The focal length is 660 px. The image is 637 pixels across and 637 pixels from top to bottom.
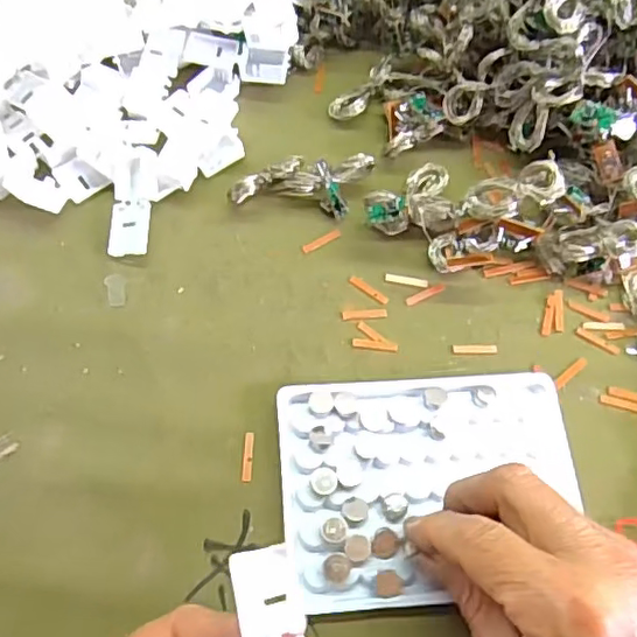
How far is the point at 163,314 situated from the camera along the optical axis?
1.028 feet

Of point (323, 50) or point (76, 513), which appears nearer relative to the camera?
point (76, 513)

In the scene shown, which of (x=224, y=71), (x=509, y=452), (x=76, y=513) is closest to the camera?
(x=76, y=513)

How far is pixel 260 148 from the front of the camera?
358 mm

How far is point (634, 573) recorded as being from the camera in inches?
8.27

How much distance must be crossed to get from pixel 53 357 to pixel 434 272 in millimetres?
188

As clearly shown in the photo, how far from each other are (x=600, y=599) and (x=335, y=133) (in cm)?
26.5

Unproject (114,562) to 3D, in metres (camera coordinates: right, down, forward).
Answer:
(-0.082, 0.099, 0.267)

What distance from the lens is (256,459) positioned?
0.955 ft

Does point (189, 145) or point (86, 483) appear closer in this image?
point (86, 483)

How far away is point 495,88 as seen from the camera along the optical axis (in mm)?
348

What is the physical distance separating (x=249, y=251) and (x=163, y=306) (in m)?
0.051

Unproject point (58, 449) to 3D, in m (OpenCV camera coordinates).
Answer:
(-0.111, 0.056, 0.283)

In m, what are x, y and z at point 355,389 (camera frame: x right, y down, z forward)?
(0.017, 0.032, 0.301)

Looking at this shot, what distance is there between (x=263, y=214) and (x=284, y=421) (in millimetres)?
112

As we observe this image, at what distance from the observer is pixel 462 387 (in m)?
0.307

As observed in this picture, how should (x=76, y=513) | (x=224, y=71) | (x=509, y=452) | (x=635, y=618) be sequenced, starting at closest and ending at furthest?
(x=635, y=618) < (x=76, y=513) < (x=509, y=452) < (x=224, y=71)

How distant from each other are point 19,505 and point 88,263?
11.5 centimetres

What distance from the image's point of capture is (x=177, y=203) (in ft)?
1.113

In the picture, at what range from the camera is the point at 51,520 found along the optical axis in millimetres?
270

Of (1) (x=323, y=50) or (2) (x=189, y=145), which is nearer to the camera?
(2) (x=189, y=145)

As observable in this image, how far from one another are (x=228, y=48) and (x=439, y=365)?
208 mm

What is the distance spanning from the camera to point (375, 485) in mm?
286
